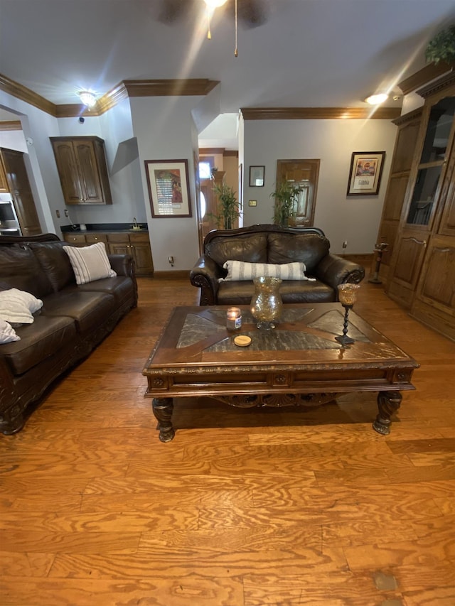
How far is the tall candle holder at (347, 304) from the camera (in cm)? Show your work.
Edges: (349, 283), (343, 345)
True size ~ 34.0 cm
Size in pixels = sqrt((349 - 343)**2 + (345 - 283)**2) = 62 px
Focal length ~ 260 px
Depth = focal length * true size / size in pixels = 260 * 34.0 / 62 = 142.6 cm
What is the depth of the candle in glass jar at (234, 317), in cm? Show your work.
Edges: (233, 306), (234, 331)
True size ~ 15.1 cm
Size in pixels = sqrt((234 - 233)**2 + (331 - 306)**2) = 25 px
Depth = focal length * true size / size in pixels = 260 * 15.1 / 25 = 157.0 cm
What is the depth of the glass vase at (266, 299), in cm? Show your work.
Edges: (269, 276), (264, 329)
True size ~ 32.7 cm
Size in pixels = sqrt((269 - 264)**2 + (329 - 276)**2) = 53 px
Depth = focal length * true size / size in pixels = 260 * 32.7 / 53 = 160.4 cm
